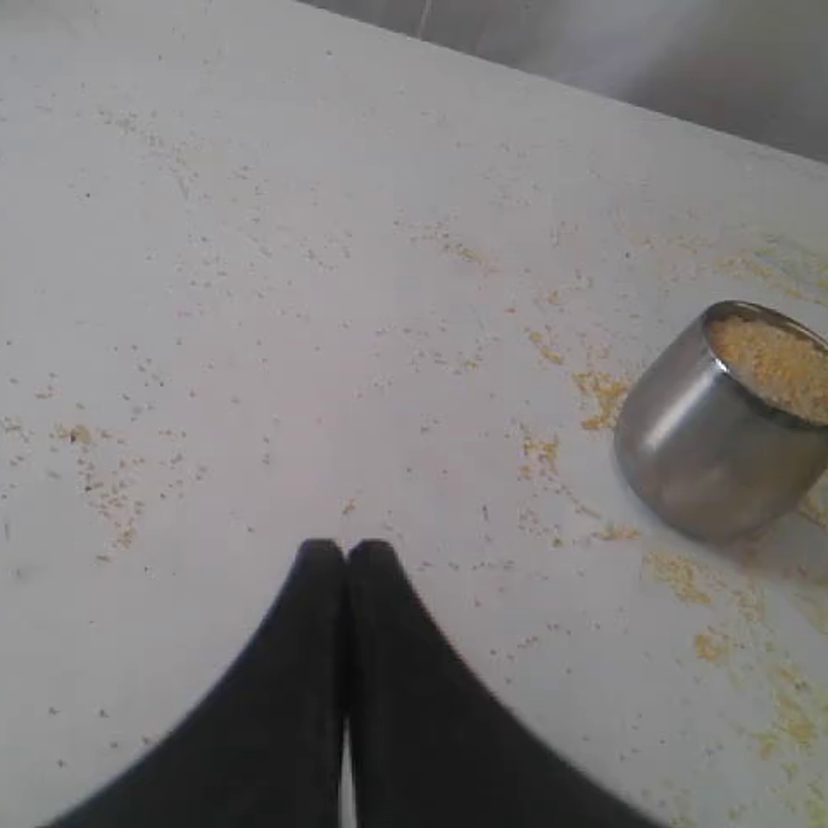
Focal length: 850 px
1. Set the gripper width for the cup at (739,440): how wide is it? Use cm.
Approximately 9.0cm.
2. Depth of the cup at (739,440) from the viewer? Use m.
That's 0.305m.
